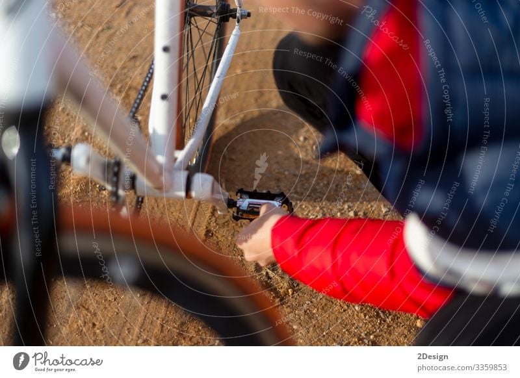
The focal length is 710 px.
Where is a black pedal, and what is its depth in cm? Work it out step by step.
Pixel: (255, 202)
Edges: (227, 207), (290, 201)
Span in pixels = √((290 - 227)² + (207 - 201)²) = 63 px
True span ≈ 10.5 cm
Depth = focal length × true span / span in pixels = 710 × 10.5 / 63 = 118.3 cm
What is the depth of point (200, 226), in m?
1.27
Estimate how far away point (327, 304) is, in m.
1.32
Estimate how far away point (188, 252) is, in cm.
117.4
